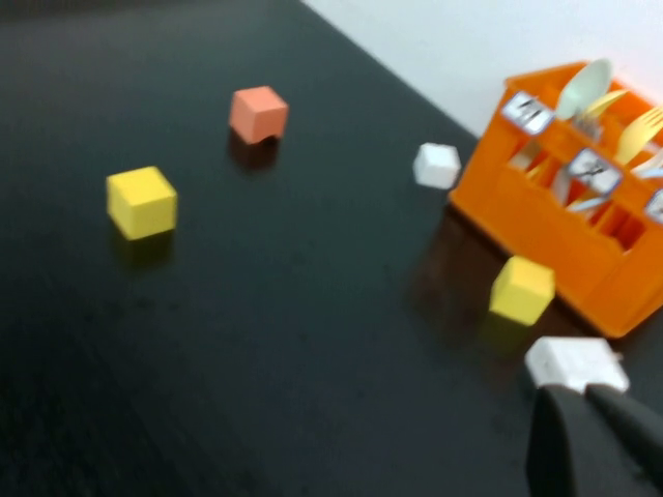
lens-to-point at (381,323) distance:
486mm
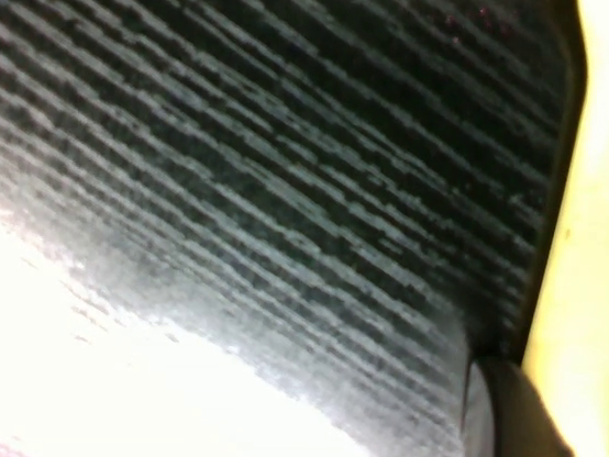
lens-to-point at (12,12) distance:
107mm
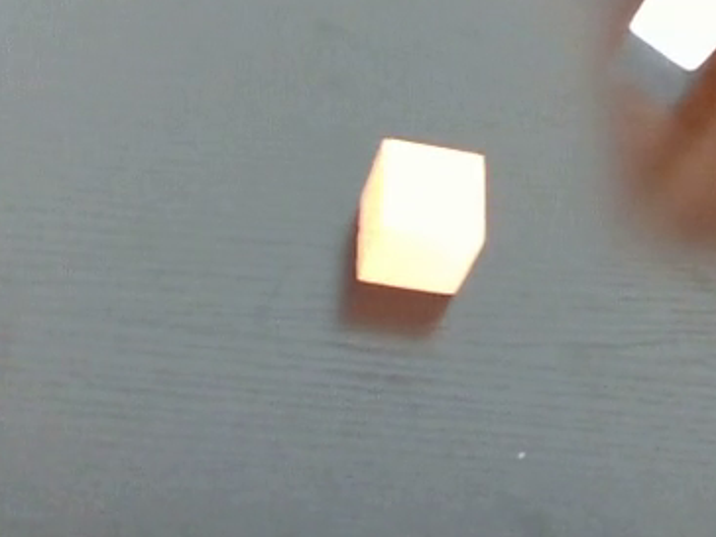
lens-to-point at (628,124) distance:
513mm
